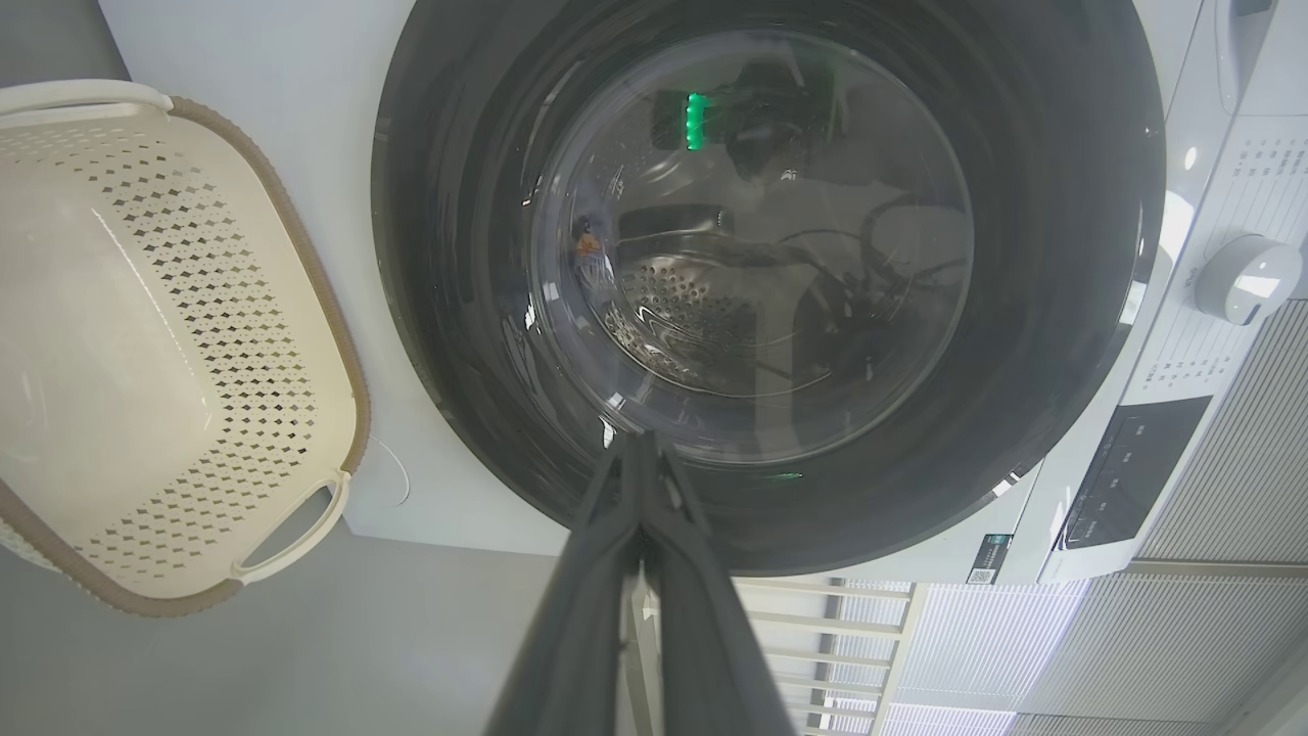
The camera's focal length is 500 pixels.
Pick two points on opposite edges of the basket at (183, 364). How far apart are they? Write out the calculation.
Actual size: about 31.3 cm
Edges: (183, 100), (183, 613)
Apparent size = 613 - 100 = 513 px
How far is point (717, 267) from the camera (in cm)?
35.3
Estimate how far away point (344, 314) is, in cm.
41.5
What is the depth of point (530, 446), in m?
0.389
